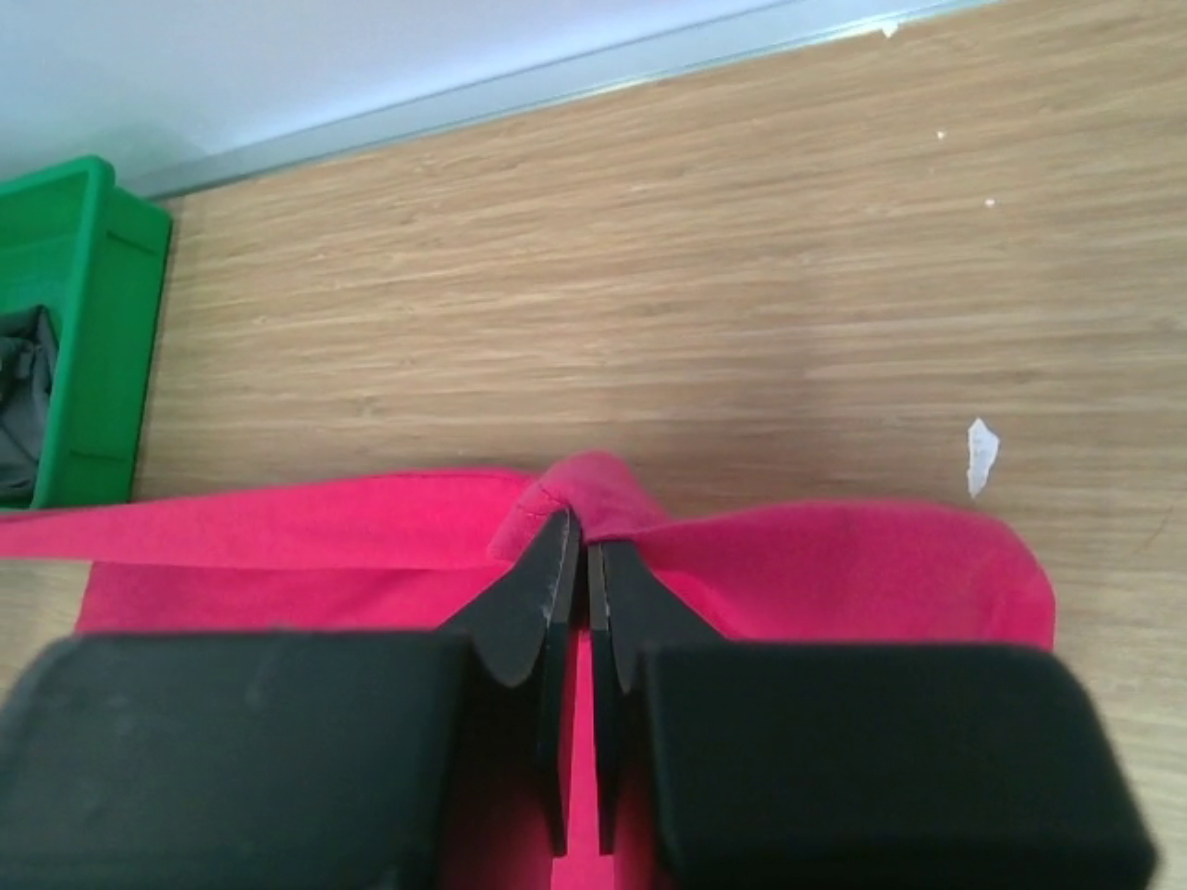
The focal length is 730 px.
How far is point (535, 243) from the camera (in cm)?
37.9
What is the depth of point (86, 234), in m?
0.464
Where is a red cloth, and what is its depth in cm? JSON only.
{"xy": [377, 551], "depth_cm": 35.1}
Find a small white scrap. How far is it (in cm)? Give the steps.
Location: (983, 444)
Edge pixels: (983, 423), (983, 488)
Apparent span = 488 - 423 = 65 px
Actual span: about 2.5 cm
Distance from the camera = focal length * actual span / apparent span = 730 * 2.5 / 65 = 28.1 cm
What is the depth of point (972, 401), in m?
0.277
